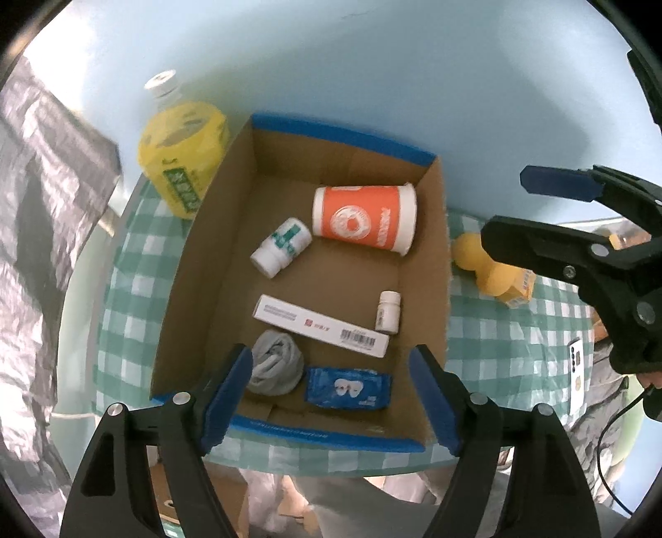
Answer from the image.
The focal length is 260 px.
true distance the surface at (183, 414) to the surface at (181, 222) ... 302 mm
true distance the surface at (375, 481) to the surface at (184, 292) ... 1084 mm
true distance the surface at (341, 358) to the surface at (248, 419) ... 131 mm
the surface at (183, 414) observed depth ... 62 mm
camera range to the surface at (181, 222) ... 294 mm
